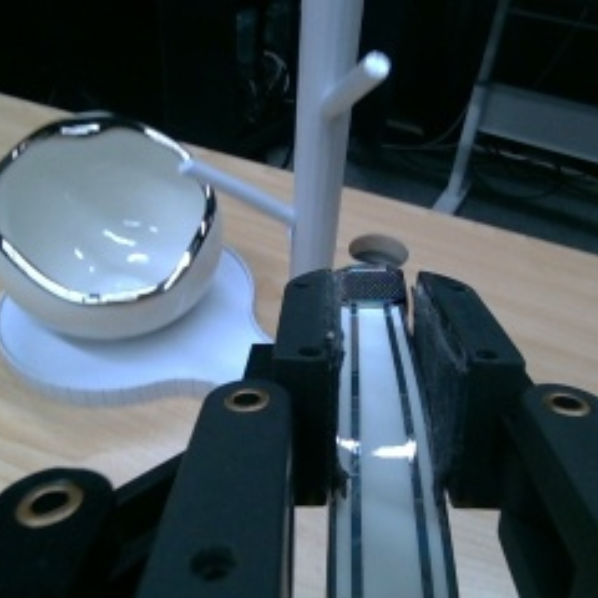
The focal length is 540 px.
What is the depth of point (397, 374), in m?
0.09
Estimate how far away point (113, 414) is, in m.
0.31
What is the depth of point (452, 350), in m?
0.08
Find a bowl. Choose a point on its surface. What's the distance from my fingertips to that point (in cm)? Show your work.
Where the fingertips would meet: pixel (372, 340), depth ≈ 11.2 cm
Bowl: pixel (98, 223), depth ≈ 35.8 cm
Forward = object depth − fingertip depth = 35.8 − 11.2 = 24.6 cm
Right of the fingertips ≈ -16.2 cm
Down from the fingertips ≈ -6.0 cm
Total distance = √(forward² + right² + down²) = √(24.6² + (-16.2)² + (-6.0)²) = 30.1 cm
